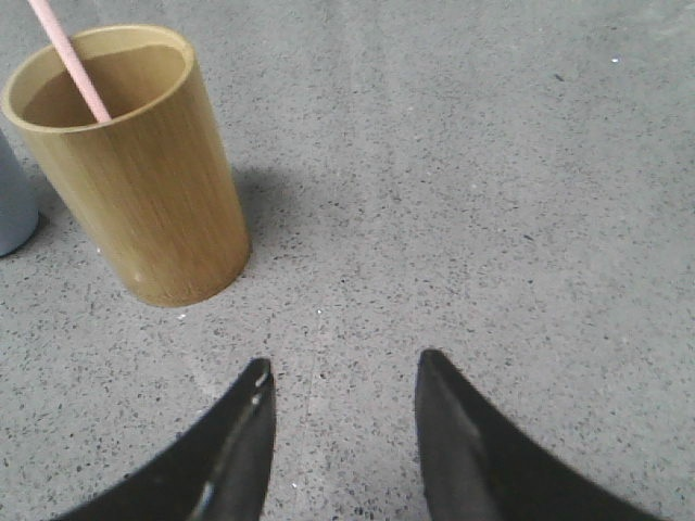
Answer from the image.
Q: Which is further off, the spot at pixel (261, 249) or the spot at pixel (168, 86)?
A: The spot at pixel (261, 249).
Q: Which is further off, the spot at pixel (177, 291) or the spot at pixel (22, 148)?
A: The spot at pixel (22, 148).
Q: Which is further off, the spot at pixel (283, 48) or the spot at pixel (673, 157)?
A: The spot at pixel (283, 48).
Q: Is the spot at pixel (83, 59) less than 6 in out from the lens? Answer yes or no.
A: No.
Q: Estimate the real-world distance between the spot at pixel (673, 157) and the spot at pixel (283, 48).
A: About 12.6 in.
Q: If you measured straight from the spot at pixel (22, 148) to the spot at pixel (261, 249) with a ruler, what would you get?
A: About 8.5 in.
